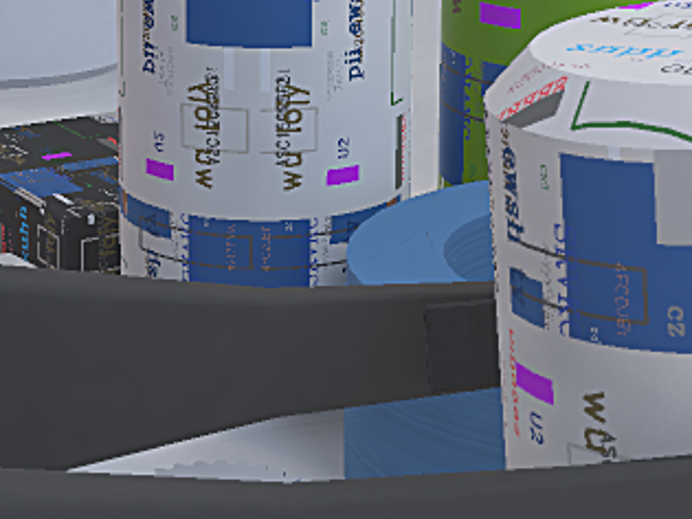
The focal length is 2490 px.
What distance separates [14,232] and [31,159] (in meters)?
0.027

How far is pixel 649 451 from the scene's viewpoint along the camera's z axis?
290mm

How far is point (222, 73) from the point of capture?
51.7cm

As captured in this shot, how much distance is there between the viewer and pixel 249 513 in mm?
274

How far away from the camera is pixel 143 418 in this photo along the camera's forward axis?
346 mm

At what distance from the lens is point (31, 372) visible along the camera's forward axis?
343mm

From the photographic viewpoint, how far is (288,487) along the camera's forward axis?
279mm

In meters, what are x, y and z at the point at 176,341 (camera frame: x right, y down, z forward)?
(-0.023, 0.011, 0.343)

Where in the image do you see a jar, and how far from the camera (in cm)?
(260, 56), 51.4 cm

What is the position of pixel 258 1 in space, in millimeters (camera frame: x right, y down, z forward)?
(-18, -53, 511)

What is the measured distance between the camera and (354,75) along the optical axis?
0.523m

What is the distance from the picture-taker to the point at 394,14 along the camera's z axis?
528 millimetres
